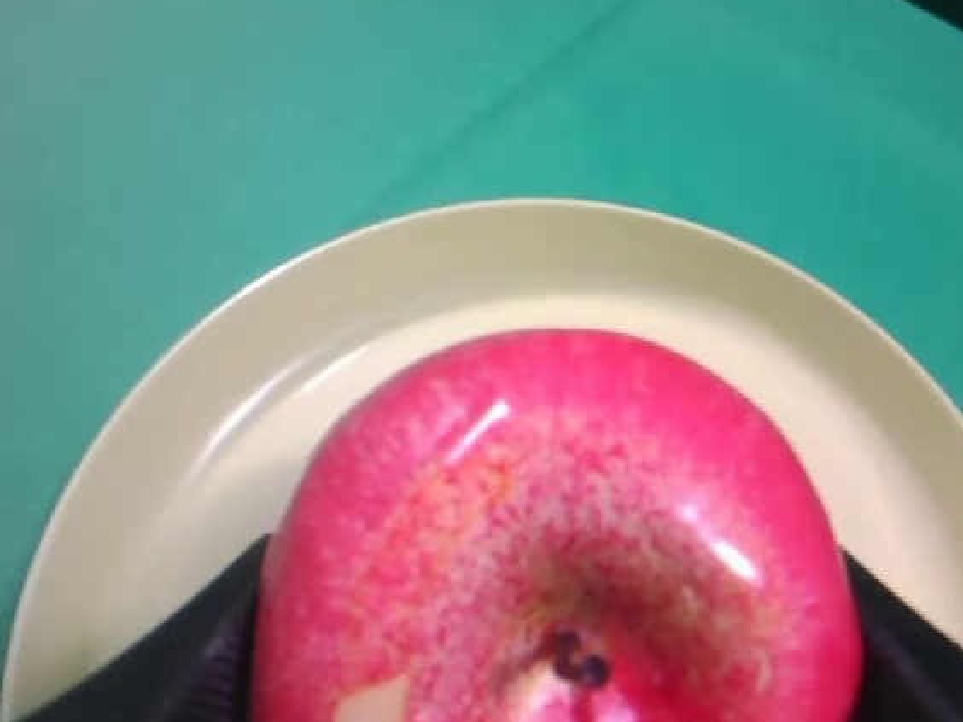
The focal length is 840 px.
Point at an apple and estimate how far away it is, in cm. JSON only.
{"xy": [555, 569], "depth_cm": 8.3}
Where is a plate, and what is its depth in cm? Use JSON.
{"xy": [192, 470], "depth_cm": 17.4}
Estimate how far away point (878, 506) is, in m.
0.179
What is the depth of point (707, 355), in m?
0.198
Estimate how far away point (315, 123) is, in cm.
23.2
